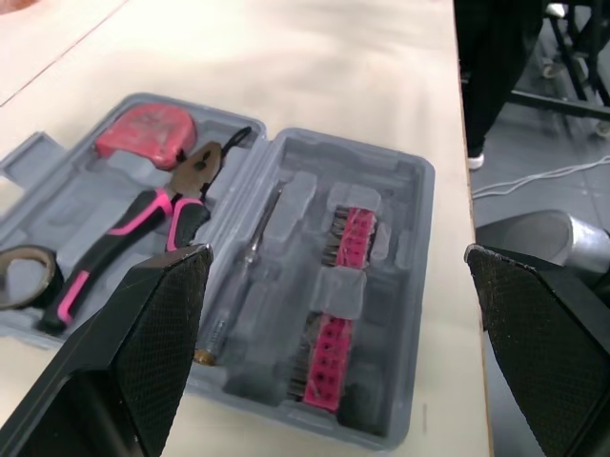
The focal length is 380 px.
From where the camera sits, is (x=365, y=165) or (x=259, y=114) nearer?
(x=365, y=165)

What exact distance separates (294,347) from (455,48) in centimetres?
41.3

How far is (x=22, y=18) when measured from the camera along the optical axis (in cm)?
40.6

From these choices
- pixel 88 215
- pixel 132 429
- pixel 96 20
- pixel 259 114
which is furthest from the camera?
pixel 96 20

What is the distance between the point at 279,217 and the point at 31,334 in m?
0.147

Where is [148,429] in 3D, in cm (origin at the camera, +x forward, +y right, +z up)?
(6.5, -2.9, -3.6)

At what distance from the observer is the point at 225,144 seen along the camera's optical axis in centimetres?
28.8

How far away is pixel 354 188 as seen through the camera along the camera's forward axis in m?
0.266

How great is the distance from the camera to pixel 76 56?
1.211ft

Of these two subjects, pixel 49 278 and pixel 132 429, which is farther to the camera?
pixel 49 278

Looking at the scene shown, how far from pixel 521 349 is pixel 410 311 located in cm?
13.5

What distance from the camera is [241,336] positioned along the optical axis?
201 millimetres

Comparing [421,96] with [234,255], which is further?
[421,96]

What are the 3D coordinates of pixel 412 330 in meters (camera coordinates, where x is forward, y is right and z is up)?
(0.204, 0.054, -0.056)

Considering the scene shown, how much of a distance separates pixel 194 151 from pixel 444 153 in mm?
206

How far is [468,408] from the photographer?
0.196 m

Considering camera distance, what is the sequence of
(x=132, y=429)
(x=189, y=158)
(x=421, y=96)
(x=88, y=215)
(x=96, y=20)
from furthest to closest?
(x=96, y=20) > (x=421, y=96) > (x=189, y=158) > (x=88, y=215) > (x=132, y=429)

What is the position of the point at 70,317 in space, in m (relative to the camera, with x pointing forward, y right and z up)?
(0.195, -0.128, -0.047)

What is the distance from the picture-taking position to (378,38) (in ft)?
1.451

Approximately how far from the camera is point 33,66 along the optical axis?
0.353 m

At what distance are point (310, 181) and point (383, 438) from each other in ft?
0.542

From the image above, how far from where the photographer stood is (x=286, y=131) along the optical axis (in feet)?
0.962

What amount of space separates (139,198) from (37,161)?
0.238 ft
